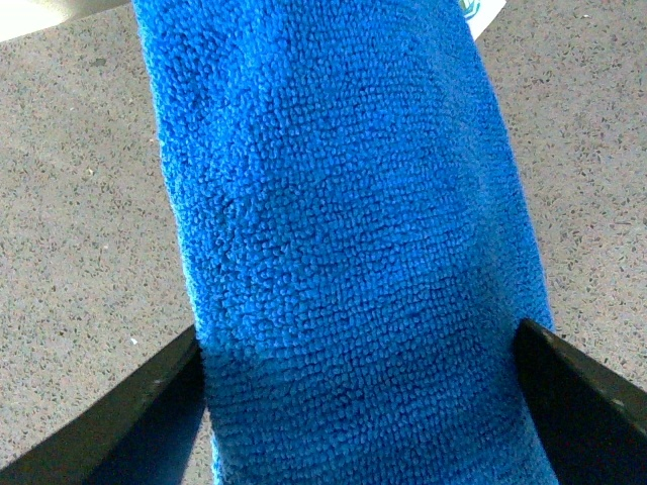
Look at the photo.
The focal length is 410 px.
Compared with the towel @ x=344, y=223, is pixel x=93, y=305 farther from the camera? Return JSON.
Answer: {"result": true}
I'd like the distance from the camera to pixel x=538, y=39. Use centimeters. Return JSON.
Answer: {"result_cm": 24.7}
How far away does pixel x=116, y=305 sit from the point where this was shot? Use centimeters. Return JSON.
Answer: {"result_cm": 27.2}
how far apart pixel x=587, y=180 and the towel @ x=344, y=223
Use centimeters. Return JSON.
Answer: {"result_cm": 21.2}
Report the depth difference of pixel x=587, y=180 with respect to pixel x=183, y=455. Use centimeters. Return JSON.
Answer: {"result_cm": 14.8}
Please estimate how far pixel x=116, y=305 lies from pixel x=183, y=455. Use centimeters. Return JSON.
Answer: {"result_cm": 21.9}
